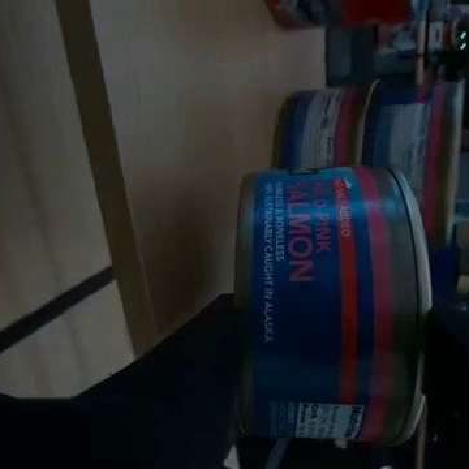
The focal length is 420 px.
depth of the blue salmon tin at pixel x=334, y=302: 92 mm.
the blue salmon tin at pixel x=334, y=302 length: 68 mm.
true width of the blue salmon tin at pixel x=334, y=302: 43 mm.
